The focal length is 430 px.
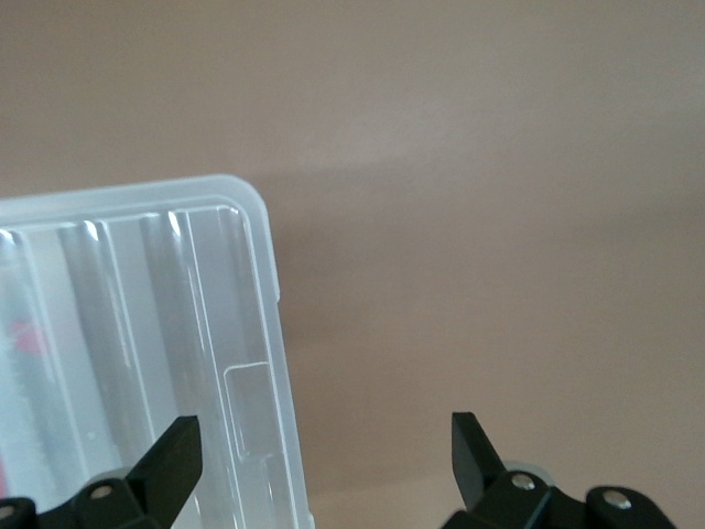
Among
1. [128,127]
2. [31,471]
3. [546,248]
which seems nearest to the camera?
[31,471]

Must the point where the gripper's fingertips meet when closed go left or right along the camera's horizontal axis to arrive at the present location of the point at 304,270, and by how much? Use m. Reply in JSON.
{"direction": "left", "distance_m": 0.050}

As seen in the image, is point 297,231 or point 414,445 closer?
point 297,231

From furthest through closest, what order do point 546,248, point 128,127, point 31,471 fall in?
point 546,248, point 128,127, point 31,471

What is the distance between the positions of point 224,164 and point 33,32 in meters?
0.238

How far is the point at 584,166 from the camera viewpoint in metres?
0.514

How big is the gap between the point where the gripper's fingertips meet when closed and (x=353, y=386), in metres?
0.389

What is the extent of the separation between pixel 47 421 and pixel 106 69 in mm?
381

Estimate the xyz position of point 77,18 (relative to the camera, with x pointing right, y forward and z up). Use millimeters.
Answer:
(-298, 454, 266)

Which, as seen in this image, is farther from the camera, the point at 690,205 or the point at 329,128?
the point at 690,205

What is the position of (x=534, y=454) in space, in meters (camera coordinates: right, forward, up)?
(0.244, 0.574, -0.256)

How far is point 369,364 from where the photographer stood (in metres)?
0.538

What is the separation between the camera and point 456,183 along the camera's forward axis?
0.508 m

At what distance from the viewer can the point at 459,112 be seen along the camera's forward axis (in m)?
0.494

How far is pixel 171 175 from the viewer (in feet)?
1.594

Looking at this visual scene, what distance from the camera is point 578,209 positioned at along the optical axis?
1.713 ft

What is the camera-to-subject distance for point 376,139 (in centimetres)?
49.3

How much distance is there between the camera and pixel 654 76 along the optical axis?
501 mm

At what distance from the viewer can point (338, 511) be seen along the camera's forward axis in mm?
570

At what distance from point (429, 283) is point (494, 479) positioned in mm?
419

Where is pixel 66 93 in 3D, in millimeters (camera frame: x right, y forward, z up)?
(-318, 465, 191)

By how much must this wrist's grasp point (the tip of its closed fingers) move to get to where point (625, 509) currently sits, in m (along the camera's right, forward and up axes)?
(0.069, -0.073, 0.007)

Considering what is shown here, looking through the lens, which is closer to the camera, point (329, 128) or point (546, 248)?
point (329, 128)

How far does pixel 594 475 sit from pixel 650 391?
0.456 feet

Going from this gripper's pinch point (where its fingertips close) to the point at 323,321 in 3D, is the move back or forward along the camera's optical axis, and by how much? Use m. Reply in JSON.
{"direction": "forward", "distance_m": 0.362}

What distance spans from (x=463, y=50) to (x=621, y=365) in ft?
1.474

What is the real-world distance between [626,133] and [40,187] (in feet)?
2.261
